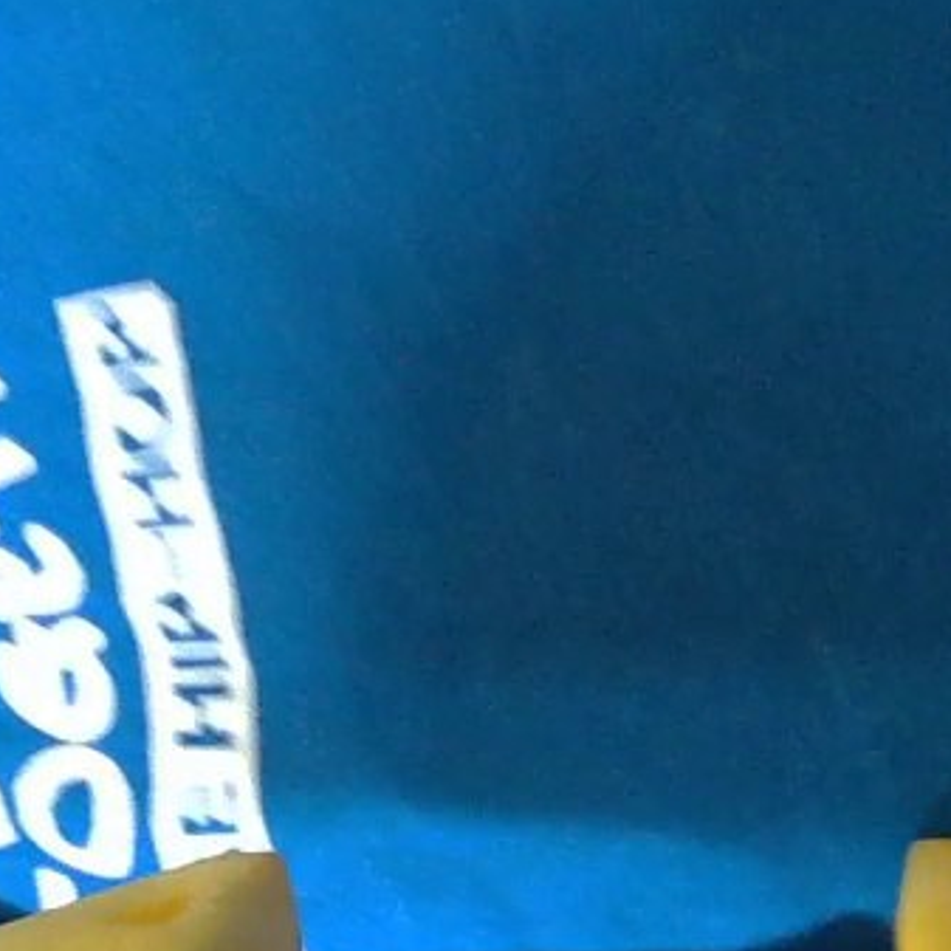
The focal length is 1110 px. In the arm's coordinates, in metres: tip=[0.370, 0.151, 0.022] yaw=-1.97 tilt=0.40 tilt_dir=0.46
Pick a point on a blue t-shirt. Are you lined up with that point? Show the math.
Blue t-shirt: at (574, 373)
Where the gripper would land: (619, 864)
Gap right in the picture ≈ -0.003 m
Gap up in the picture ≈ 0.044 m
Picture right, in the arm's axes = (cos(yaw), sin(yaw)) = (cos(-1.97), sin(-1.97)) = (-0.389, -0.921)
Picture up, in the arm's axes = (-sin(yaw), cos(yaw)) = (0.921, -0.389)
Move = gap right × picture right + gap up × picture up = -0.003 × (-0.389, -0.921) + 0.044 × (0.921, -0.389) = (0.042, -0.014) m
New position = tip + move = (0.370, 0.151) + (0.042, -0.014) = (0.412, 0.137) m
Length of the move = √(0.042² + (-0.014)²) = 0.044 m
Lined up (within 0.02 m)? 0.044 ≥ 0.02, so no
